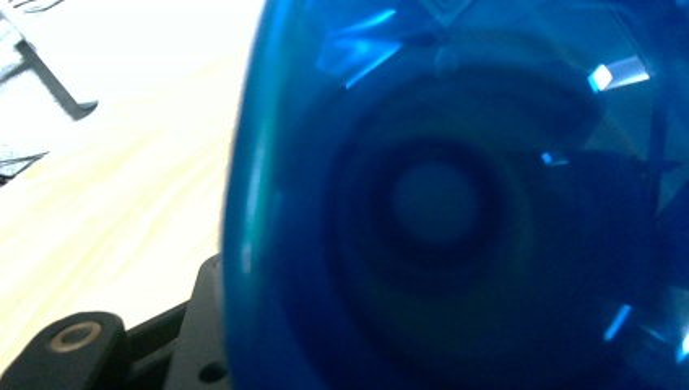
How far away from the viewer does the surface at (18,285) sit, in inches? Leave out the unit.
10.1
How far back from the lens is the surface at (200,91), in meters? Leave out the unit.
0.324
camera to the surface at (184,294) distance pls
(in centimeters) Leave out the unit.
24.5
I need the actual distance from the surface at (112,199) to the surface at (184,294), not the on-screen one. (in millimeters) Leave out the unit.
107
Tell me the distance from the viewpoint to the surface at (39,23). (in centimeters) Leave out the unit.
133.5
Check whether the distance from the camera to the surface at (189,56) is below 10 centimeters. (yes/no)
No
